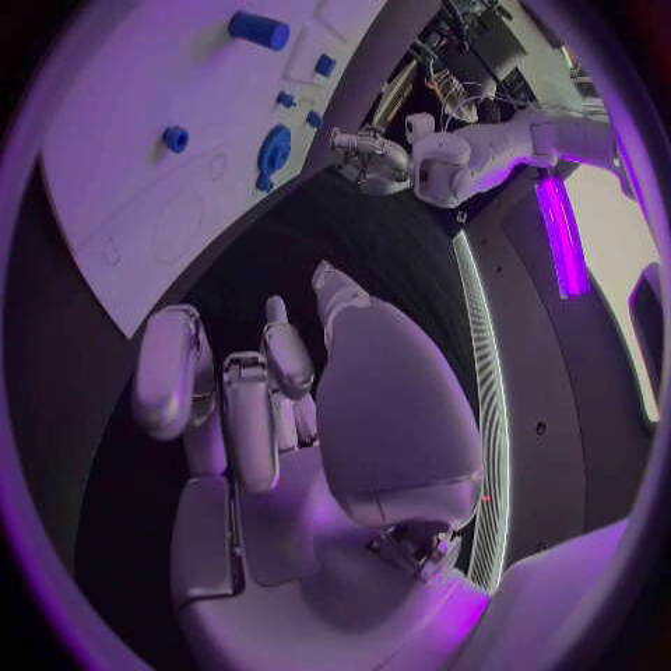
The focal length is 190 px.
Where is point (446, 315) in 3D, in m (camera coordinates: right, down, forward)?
(0.949, -0.134, 1.366)

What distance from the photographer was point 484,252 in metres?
1.857

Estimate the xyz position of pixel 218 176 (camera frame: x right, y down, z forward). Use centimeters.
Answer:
(-11.9, -13.6, 15.2)

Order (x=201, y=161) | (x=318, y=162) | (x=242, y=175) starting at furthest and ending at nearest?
(x=318, y=162) > (x=242, y=175) > (x=201, y=161)

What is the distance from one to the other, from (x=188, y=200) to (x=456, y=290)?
223.3 cm

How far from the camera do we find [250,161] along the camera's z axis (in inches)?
7.31

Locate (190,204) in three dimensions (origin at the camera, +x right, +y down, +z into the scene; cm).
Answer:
(-13.8, -10.3, 13.8)

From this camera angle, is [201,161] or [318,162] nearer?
[201,161]

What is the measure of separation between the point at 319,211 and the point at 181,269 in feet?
2.798

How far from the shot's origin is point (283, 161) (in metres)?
0.221

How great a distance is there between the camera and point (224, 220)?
213 mm

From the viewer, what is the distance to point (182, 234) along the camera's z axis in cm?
14.9

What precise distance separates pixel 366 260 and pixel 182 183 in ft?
3.098

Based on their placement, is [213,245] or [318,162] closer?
[213,245]

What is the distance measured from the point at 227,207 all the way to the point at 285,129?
0.114 m

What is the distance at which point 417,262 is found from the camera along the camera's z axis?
4.413 feet

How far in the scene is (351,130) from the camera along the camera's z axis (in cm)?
46.4

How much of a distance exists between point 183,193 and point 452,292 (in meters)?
2.038

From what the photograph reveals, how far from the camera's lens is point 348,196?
111.6 cm

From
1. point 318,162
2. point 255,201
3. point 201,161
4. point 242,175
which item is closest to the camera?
point 201,161

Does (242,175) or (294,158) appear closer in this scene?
(242,175)

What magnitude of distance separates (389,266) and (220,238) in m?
1.018

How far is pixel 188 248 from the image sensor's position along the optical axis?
0.171 m
